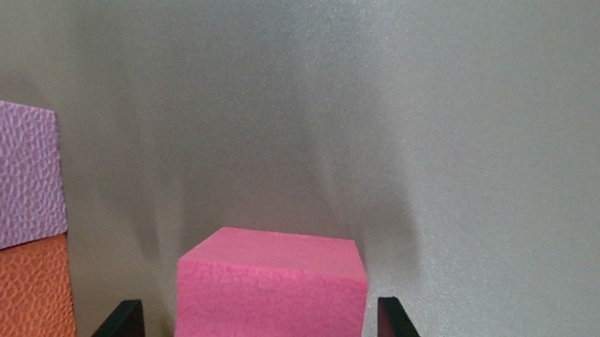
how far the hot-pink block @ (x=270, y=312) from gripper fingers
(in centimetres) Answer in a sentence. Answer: The hot-pink block @ (x=270, y=312) sits 4.3 cm from the gripper's fingertips.
